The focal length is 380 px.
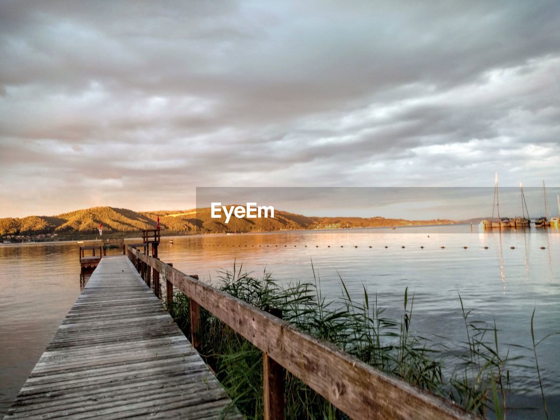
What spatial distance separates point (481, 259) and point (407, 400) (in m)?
34.0

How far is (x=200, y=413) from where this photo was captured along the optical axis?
3189 millimetres

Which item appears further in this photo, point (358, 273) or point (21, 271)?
point (21, 271)

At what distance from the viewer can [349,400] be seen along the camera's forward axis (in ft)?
5.59

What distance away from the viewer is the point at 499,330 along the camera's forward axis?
34.9 feet

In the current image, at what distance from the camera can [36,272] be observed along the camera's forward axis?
32281 mm

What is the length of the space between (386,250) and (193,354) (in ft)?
138

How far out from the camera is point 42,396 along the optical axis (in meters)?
3.60

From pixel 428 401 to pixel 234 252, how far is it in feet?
159

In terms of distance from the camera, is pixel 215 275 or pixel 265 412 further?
pixel 215 275

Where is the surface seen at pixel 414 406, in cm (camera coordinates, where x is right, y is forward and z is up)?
(48, 133, -69)

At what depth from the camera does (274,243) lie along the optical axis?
72.5m

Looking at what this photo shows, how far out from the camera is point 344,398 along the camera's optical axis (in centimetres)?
175

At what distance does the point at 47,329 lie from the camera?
13.5 meters

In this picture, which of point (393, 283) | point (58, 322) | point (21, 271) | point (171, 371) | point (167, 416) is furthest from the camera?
point (21, 271)

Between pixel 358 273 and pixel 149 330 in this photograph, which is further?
pixel 358 273

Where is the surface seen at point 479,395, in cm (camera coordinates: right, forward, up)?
(189, 356, -175)

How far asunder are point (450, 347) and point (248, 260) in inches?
1074

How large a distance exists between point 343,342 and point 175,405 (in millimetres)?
2668

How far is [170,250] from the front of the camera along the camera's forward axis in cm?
5966

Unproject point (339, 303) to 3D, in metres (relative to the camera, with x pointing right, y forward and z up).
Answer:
(2.28, 14.48, -3.59)

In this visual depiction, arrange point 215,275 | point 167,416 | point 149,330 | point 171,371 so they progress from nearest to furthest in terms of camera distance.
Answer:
point 167,416, point 171,371, point 149,330, point 215,275

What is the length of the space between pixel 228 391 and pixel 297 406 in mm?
698
